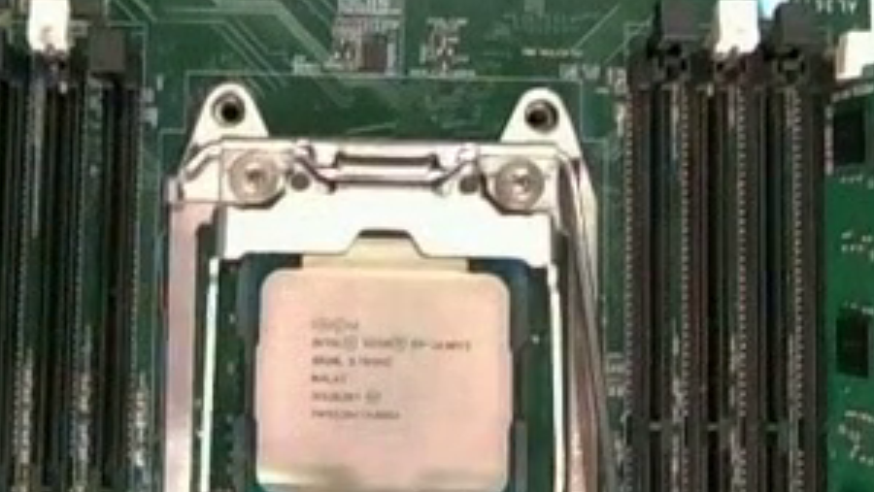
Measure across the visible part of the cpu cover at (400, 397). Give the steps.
Actual size ≈ 7.6 cm
Edge pixels: (167, 397), (601, 397)
Size in the image = 601 - 167 = 434 px
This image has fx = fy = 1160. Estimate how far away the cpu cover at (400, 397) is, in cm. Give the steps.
Depth = focal length × actual size / size in the image = 1160 × 7.6 / 434 = 20.3 cm
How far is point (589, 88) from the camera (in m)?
0.207
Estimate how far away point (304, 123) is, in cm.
20.7
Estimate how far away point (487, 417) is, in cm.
19.5
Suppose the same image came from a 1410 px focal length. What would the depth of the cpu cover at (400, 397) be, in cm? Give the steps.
Depth = focal length × actual size / size in the image = 1410 × 7.6 / 434 = 24.7 cm
